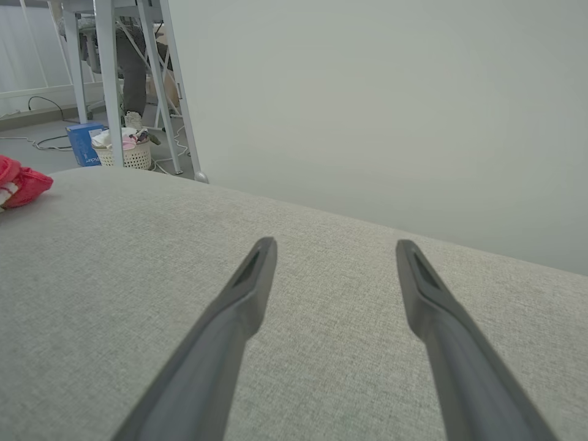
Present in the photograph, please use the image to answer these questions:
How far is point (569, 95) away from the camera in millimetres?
322

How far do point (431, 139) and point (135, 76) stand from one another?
232.2 cm

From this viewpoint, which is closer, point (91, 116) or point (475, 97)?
point (475, 97)

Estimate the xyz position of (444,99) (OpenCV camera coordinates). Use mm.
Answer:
(214, -171, 404)

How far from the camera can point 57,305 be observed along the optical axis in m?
0.223

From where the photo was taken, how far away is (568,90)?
32.0cm

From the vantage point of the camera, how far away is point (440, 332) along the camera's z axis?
69mm

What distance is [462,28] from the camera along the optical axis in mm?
358

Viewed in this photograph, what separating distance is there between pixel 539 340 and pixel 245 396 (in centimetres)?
18.5

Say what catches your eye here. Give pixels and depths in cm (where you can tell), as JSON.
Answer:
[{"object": "blue box", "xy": [84, 142], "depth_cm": 157.7}, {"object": "pale basket", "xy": [130, 155]}]

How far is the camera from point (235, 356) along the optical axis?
7.4 centimetres

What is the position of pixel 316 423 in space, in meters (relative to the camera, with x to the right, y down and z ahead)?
(0.011, 0.097, 0.142)

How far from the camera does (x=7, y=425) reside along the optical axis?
5.98 inches

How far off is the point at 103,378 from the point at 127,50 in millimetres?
2559

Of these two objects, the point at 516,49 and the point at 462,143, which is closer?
the point at 516,49

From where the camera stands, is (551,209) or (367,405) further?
(551,209)

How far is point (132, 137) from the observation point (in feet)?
4.912

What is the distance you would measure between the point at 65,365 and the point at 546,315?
1.028ft
